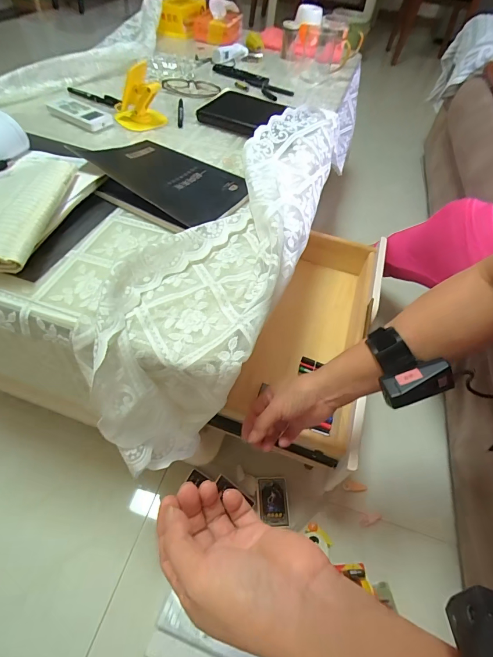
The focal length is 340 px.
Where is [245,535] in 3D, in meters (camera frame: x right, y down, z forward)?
(-0.001, 0.151, 0.245)

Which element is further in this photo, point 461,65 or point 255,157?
point 461,65

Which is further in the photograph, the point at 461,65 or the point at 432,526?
the point at 461,65

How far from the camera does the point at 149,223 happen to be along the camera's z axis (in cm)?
47.6

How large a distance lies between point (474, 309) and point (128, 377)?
1.213ft

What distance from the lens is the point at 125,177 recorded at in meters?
0.486

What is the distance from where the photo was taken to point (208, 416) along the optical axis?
407mm

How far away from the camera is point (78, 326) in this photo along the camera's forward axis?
360mm

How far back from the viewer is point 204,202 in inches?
19.73

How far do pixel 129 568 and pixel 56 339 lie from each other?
0.523m

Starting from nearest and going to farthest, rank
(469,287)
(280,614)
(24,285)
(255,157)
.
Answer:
(280,614), (469,287), (24,285), (255,157)

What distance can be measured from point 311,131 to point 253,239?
0.356 meters

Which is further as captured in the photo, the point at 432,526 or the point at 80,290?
the point at 432,526

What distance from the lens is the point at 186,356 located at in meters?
0.349

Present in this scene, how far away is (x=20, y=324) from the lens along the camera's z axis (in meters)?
0.377

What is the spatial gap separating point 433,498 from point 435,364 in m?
0.506

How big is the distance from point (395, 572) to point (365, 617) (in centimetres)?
58.3

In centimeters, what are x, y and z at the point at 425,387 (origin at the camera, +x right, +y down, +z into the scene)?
(18.1, 6.0, 34.0)

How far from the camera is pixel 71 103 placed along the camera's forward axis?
0.662 meters

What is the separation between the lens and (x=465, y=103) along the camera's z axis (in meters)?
1.143

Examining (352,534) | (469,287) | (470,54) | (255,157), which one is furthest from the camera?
(470,54)

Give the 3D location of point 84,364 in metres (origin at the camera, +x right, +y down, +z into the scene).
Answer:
(-0.180, 0.040, 0.373)

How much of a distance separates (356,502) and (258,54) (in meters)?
1.200
